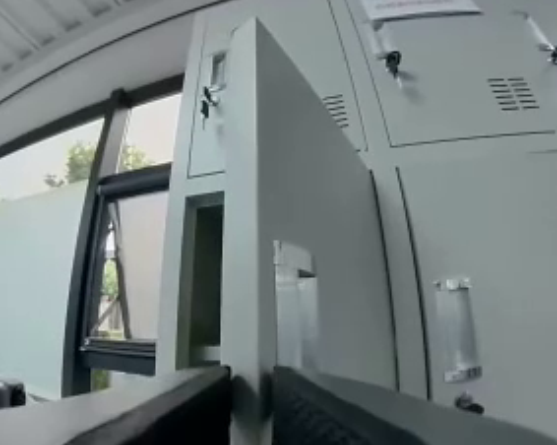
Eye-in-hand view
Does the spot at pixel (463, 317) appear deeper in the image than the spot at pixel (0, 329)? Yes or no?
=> no
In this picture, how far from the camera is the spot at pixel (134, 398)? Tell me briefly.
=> That's 0.07 metres.
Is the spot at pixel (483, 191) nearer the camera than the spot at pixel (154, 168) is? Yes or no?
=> yes
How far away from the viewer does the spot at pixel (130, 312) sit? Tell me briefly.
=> About 1.27 metres.
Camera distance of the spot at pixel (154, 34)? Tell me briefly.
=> The camera is 1.36 metres from the spot at pixel (154, 34).
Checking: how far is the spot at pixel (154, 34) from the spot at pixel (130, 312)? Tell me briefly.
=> About 1.45 metres apart.
